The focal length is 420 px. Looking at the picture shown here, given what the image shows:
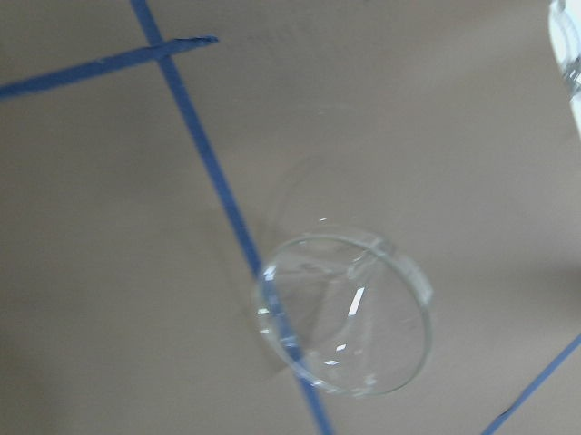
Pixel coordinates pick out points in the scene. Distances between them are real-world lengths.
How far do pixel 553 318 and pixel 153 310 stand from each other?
402mm

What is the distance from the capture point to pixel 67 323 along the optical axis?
0.233 m

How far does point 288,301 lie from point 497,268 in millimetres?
219

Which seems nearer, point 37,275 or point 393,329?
point 37,275

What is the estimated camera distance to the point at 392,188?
1.120 ft

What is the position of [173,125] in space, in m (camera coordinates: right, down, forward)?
(-0.073, -0.059, 0.265)

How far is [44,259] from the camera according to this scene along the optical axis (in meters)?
0.228

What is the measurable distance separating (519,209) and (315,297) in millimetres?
236

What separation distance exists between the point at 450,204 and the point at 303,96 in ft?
0.536

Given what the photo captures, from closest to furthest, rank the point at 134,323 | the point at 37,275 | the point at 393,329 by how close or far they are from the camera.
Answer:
the point at 37,275 < the point at 134,323 < the point at 393,329

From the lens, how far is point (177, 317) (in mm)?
263

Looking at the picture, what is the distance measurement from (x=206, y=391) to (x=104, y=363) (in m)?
0.066

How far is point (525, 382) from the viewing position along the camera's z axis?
1.368 ft

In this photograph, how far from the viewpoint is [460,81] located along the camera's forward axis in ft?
1.226

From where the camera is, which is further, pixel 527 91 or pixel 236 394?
pixel 527 91

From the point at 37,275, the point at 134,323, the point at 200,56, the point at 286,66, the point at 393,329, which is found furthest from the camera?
the point at 393,329

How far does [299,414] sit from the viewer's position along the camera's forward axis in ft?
0.994

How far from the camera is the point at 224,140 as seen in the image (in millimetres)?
282

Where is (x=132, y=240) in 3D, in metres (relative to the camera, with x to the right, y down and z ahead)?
(-0.094, 0.013, 0.252)

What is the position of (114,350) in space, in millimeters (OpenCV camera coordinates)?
(-102, 76, 245)

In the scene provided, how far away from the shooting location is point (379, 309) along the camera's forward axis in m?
0.338

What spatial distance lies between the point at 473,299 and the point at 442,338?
0.158 ft

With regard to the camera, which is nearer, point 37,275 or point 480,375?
point 37,275
